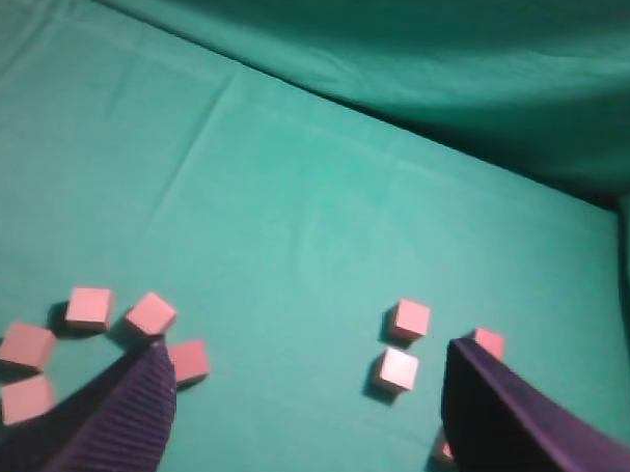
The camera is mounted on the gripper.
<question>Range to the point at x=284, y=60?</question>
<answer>632mm</answer>
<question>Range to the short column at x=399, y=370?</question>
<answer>468mm</answer>
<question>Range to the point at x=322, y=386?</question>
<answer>476mm</answer>
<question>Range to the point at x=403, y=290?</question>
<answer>539mm</answer>
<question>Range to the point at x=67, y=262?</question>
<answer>474mm</answer>
